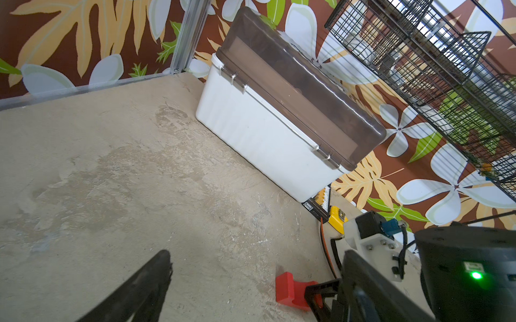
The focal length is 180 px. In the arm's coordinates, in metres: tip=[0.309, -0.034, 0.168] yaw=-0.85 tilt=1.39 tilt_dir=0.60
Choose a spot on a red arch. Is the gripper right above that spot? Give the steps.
Red arch: at (287, 287)
Where the gripper would land: below the picture
Error right in the picture ≈ 0.140 m
Error up in the picture ≈ 0.047 m
Picture right, in the arm's axes = (cos(yaw), sin(yaw)) = (cos(-0.85), sin(-0.85)) = (0.660, -0.751)
Picture up, in the arm's axes = (-sin(yaw), cos(yaw)) = (0.751, 0.660)
Move = error right × picture right + error up × picture up = 0.140 × (0.660, -0.751) + 0.047 × (0.751, 0.660) = (0.128, -0.074) m
New position = tip + move = (0.309, -0.034) + (0.128, -0.074) = (0.437, -0.108) m
Distance to move = √(0.128² + (-0.074)²) = 0.148 m
Lined up (within 0.02 m)? 0.148 ≥ 0.02, so no
